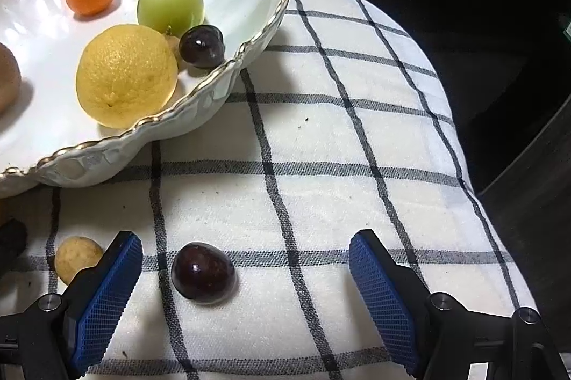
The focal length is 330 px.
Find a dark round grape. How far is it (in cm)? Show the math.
Pixel: (202, 271)
Opposite edges: (173, 260), (234, 287)
Apparent size = √((234 − 173)² + (287 − 260)²) = 67 px
Real size ≈ 2.8 cm
Distance from the camera = focal length × real size / apparent size = 330 × 2.8 / 67 = 13.8 cm
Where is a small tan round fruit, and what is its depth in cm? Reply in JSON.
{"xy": [77, 254], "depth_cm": 12.8}
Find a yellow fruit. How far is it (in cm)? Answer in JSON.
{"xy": [127, 67], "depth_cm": 14.5}
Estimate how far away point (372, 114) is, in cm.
20.3
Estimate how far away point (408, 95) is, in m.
0.215
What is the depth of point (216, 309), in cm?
13.6
